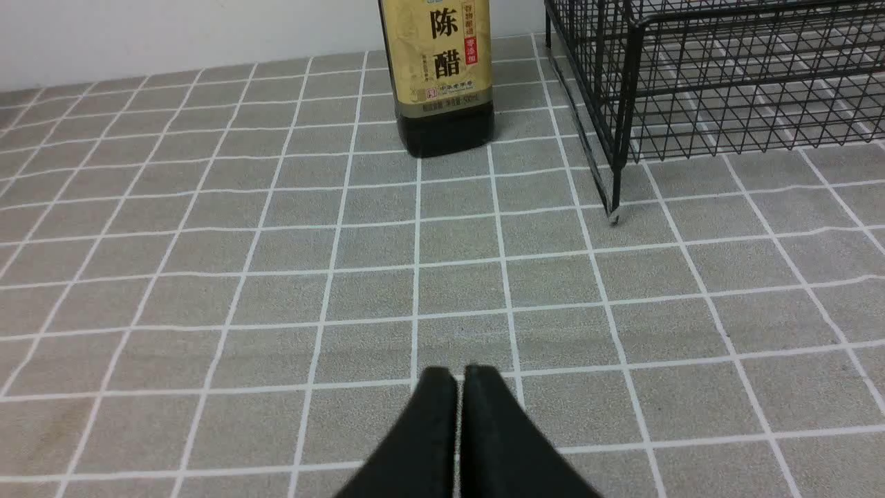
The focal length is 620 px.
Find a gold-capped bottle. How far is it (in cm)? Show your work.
Pixel: (438, 32)
Edge pixels: (391, 79), (491, 74)
Size in the image = sqrt((491 - 391)^2 + (79 - 74)^2) = 100 px
Physical size ≈ 6.2 cm
Depth = focal length * physical size / size in the image = 620 * 6.2 / 100 = 38.4 cm
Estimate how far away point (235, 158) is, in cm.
43.8
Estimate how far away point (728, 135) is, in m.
0.407
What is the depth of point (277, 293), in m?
0.332
